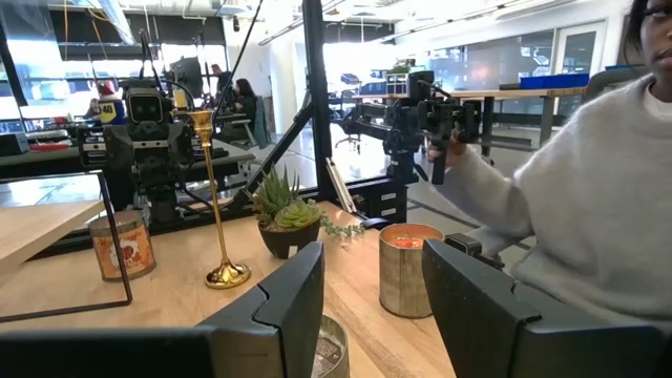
viewer distance to pixel 222,18: 4.19m
viewer distance to pixel 374,180: 0.90m
direct distance pixel 222,18–pixel 523,30: 3.67m
pixel 488,35 depth from viewpoint: 4.13m
nearer to lens (pixel 37,238 / pixel 523,30): Pixel 37,238
pixel 225,55 depth (from camera): 3.95m
pixel 505,49 z distance from camera: 4.12m
